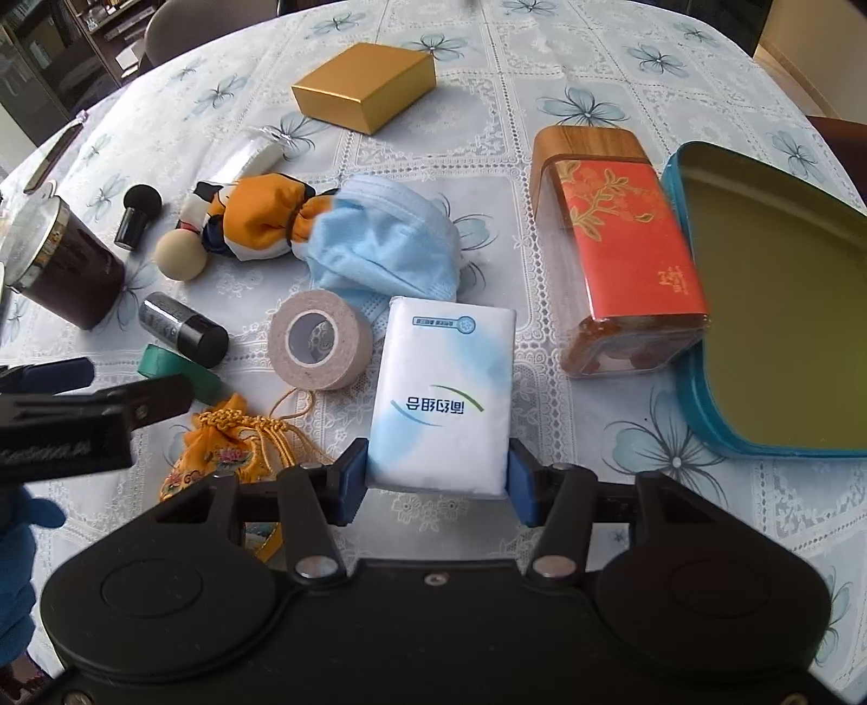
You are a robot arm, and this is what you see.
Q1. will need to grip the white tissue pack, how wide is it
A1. It's about 4.6 centimeters across.

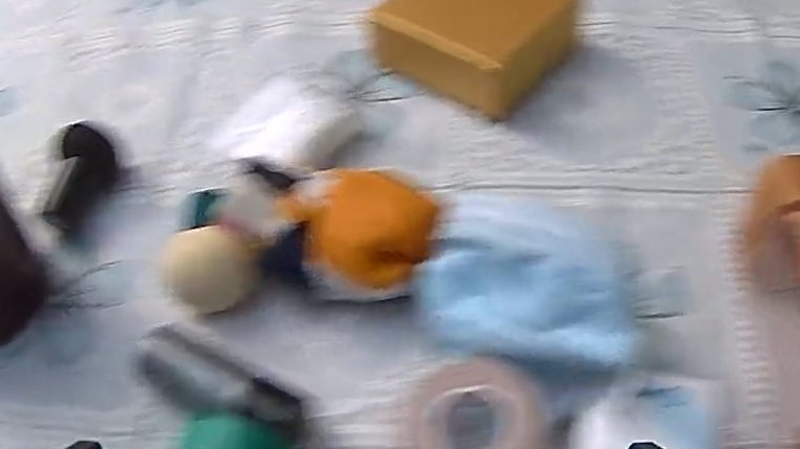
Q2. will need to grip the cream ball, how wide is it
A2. It's about 4.3 centimeters across.

